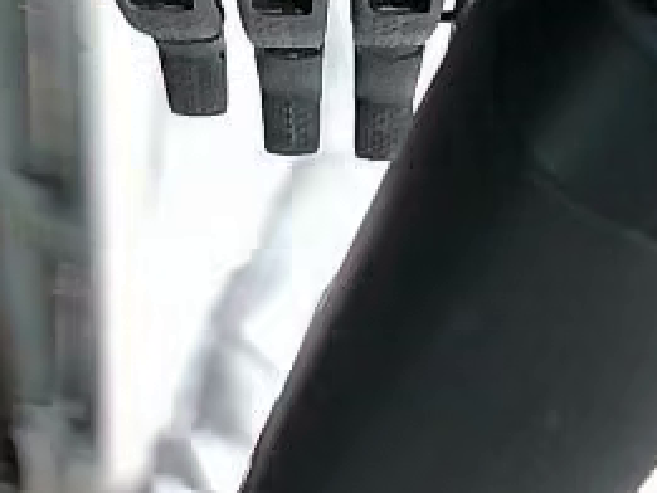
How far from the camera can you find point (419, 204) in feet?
0.216

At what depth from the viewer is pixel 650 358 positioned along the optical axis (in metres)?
0.064

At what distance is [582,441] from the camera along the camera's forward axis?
0.233 feet

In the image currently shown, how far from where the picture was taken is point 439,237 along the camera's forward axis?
0.064 metres

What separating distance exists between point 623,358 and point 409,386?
1.9 centimetres

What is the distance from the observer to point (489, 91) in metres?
0.059

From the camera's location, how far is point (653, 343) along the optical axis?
0.063 m

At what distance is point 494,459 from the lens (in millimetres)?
74

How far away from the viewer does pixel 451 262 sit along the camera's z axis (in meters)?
0.064

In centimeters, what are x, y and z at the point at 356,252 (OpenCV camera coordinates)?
(0.3, 0.1, 7.6)

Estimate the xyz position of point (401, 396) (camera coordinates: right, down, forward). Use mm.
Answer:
(7, 14, 73)

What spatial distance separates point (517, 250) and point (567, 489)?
0.029 meters

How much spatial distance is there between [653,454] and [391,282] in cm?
3.0

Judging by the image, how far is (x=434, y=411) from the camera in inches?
2.87

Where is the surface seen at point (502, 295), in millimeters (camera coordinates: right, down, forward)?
(14, 4, 63)

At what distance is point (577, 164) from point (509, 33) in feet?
0.038
